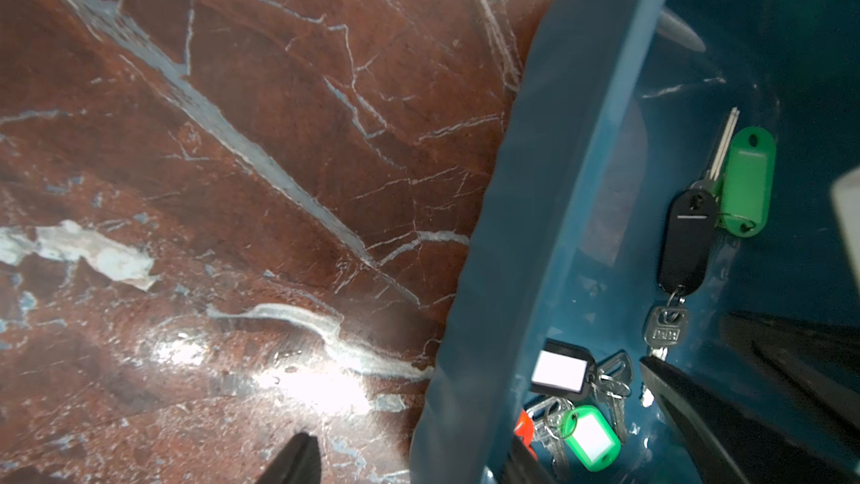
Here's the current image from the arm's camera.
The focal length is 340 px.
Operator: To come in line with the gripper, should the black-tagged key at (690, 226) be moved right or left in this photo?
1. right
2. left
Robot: 2
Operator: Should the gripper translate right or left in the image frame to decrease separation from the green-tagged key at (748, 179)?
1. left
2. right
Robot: 2
